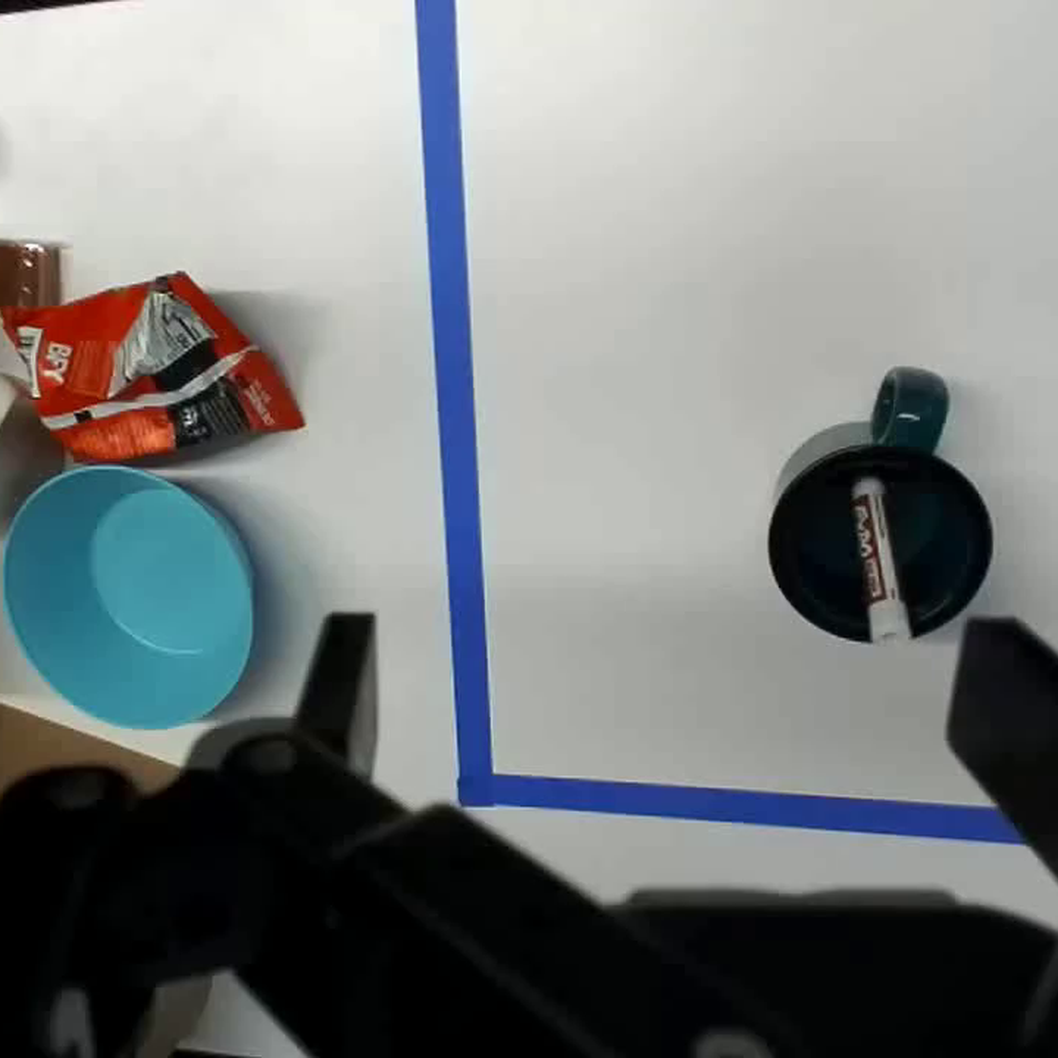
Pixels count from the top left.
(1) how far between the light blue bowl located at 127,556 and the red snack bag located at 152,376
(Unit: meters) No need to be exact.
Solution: approx 0.16 m
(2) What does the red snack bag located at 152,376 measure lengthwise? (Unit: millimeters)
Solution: Roughly 145 mm at its longest.
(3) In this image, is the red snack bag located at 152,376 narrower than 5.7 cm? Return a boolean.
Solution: false
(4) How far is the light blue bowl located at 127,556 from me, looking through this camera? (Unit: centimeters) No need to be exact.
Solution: The light blue bowl located at 127,556 sits about 75 cm away.
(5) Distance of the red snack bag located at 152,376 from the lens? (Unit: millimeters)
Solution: About 643 mm.
